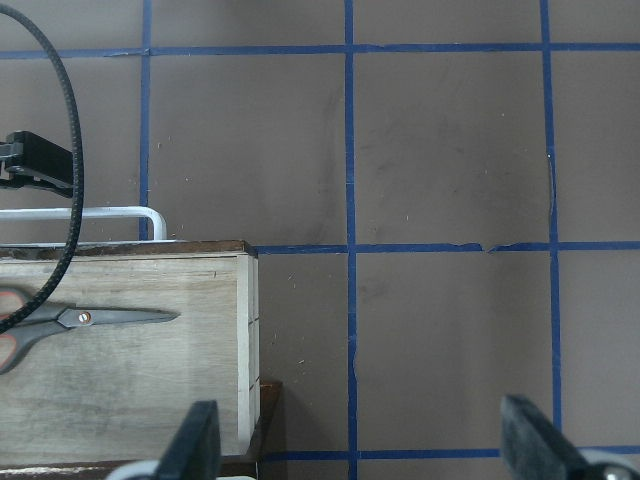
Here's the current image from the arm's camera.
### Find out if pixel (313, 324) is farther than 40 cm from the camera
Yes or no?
Yes.

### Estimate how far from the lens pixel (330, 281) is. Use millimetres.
547

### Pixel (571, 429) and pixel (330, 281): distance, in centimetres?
33.2

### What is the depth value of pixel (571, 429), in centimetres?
54.2

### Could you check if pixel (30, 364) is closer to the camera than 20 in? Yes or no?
Yes.

